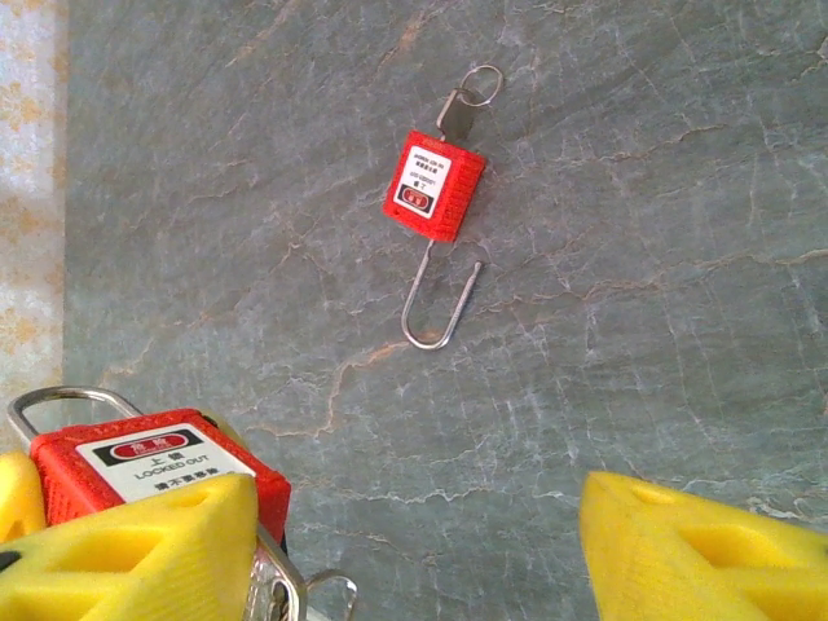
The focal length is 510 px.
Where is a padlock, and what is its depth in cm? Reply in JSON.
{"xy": [98, 466], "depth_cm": 10.5}
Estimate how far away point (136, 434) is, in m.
0.119
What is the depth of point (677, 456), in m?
0.198
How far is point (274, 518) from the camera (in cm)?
11.7
